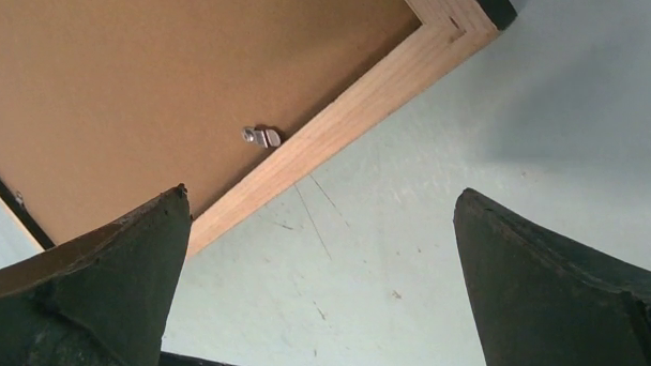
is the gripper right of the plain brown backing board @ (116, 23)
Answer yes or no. Yes.
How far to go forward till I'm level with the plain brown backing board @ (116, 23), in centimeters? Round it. Around 10 cm to go.
